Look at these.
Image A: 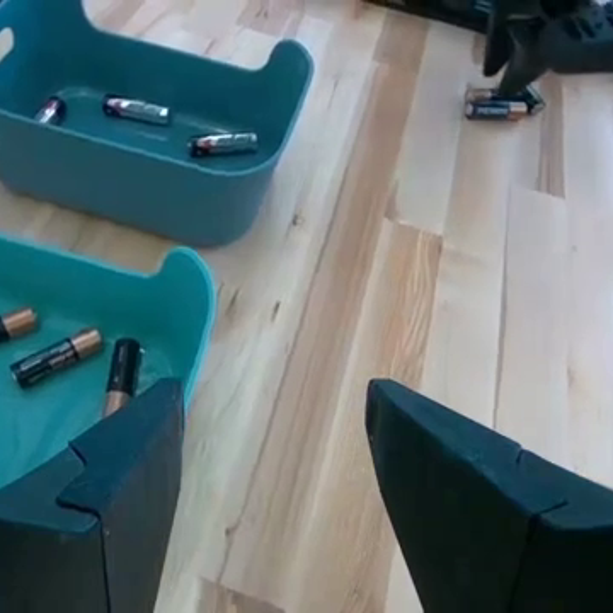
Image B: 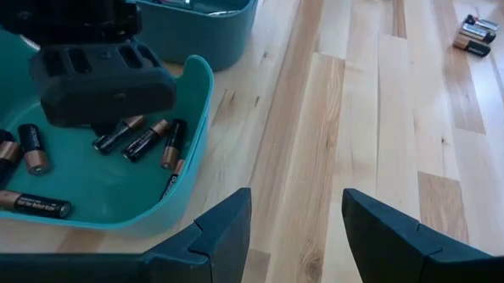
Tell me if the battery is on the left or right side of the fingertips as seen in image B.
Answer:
Left.
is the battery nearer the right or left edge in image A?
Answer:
Left.
